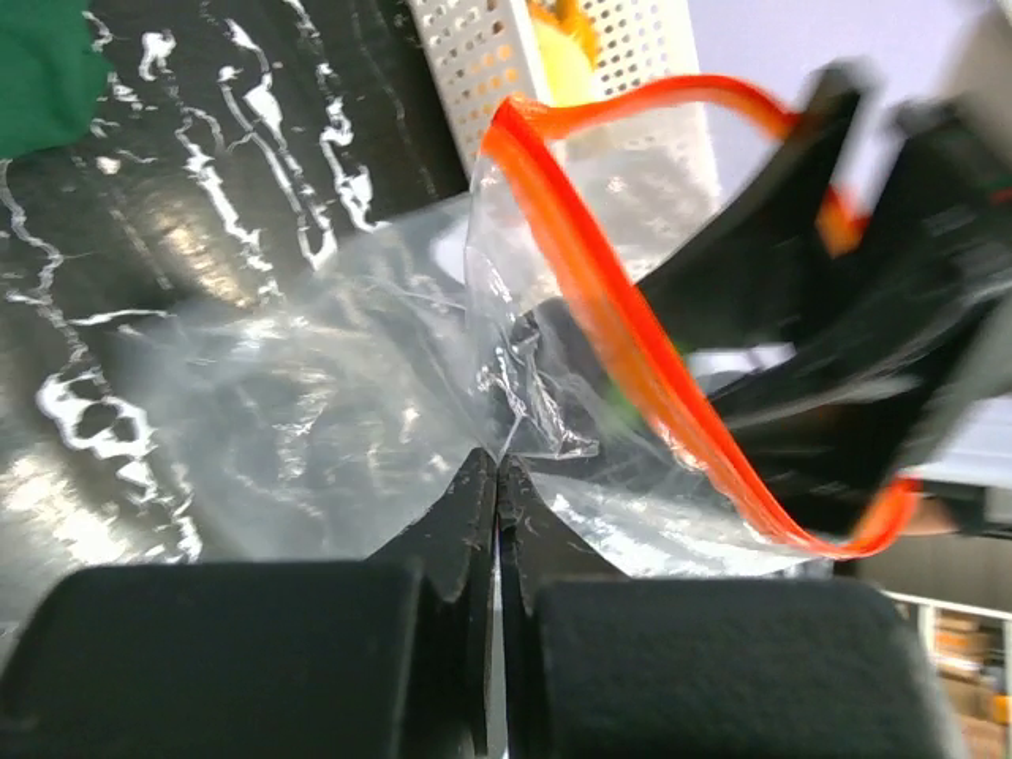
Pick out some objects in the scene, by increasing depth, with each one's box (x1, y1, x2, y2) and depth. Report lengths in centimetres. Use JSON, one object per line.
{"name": "green cloth", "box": [0, 0, 111, 160], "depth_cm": 20.2}
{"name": "white plastic basket", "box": [408, 0, 716, 194], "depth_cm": 33.1}
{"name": "yellow object", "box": [528, 0, 598, 108], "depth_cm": 36.3}

